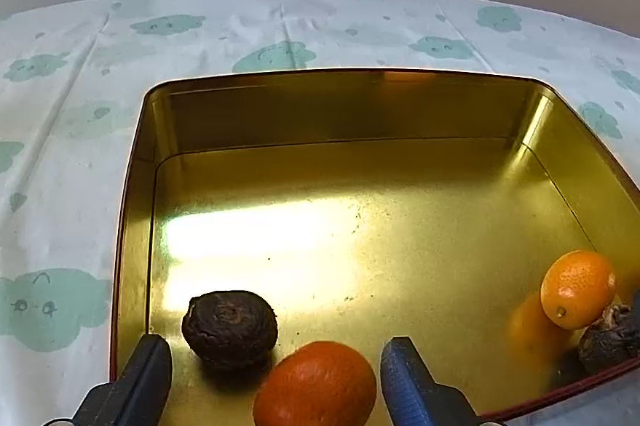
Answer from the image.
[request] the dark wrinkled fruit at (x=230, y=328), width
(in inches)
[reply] 1.4
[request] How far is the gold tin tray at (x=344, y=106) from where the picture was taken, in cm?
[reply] 23.8
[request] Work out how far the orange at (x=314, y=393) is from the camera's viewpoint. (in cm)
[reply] 12.8
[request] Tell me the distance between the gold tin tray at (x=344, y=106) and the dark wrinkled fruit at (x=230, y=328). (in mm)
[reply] 143
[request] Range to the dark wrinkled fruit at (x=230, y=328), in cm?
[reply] 15.5
